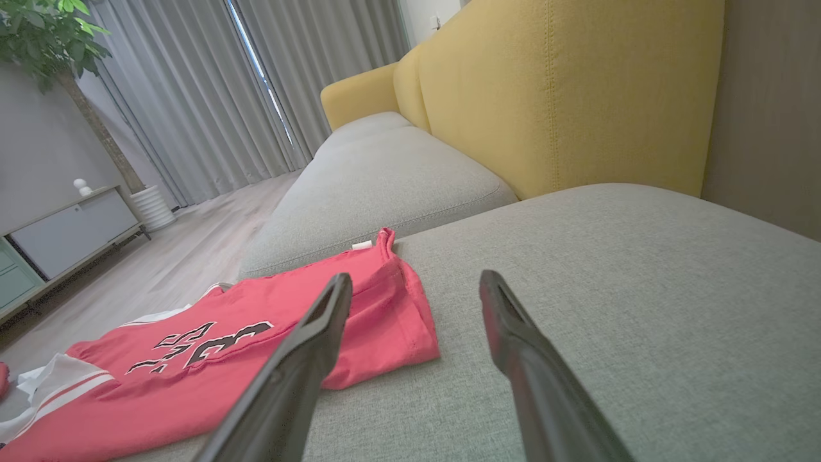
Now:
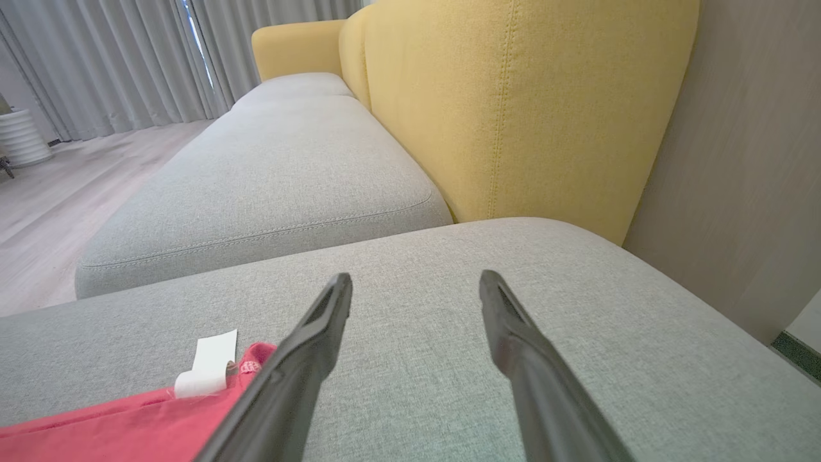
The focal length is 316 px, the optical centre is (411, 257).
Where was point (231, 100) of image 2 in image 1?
[307, 152]
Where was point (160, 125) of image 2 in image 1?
[254, 183]
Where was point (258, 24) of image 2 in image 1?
[323, 84]
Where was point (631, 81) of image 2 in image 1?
[667, 52]
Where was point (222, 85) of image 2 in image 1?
[300, 140]
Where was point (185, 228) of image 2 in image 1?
[313, 236]
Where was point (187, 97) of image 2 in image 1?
[273, 156]
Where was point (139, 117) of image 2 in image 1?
[237, 179]
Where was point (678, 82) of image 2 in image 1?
[716, 43]
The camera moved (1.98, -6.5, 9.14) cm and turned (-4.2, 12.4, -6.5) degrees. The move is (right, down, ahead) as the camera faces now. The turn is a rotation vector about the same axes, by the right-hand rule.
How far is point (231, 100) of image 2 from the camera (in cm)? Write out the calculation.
Same point in image 1: (307, 152)
Lens distortion: small
Without the rotation = (307, 152) rotated by (4.2, -12.4, 6.5) degrees = (236, 96)
Disparity in x = 236 - 231 = 5 px, too small to triangulate
Estimated depth ≈ 294.9 cm
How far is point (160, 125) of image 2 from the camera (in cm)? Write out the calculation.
Same point in image 1: (254, 183)
Lens distortion: small
Without the rotation = (254, 183) rotated by (4.2, -12.4, 6.5) degrees = (165, 120)
Disparity in x = 165 - 160 = 5 px, too small to triangulate
Estimated depth ≈ 290.6 cm
